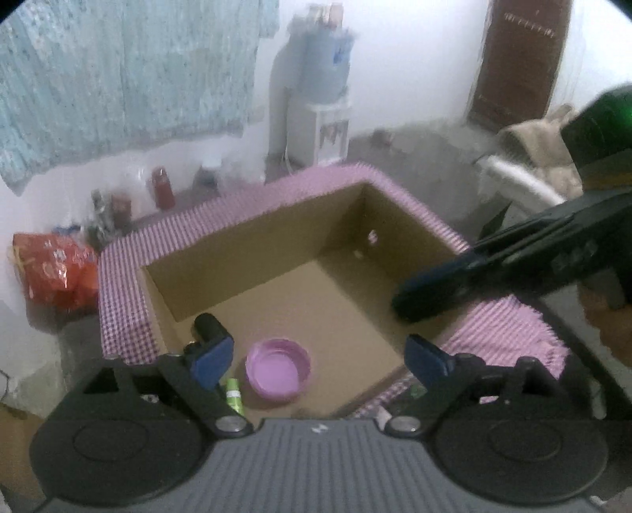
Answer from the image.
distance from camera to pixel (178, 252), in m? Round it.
approx. 0.32 metres
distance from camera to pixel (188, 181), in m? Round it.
approx. 1.39 metres
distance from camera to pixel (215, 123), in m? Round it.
approx. 1.26 metres
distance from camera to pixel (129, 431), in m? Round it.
approx. 0.05 metres
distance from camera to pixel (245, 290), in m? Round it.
approx. 0.41 metres
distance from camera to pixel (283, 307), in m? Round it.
approx. 0.39 metres
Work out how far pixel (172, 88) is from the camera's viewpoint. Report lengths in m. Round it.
approx. 1.01 metres
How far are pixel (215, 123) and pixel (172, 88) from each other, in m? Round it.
approx. 0.30 metres
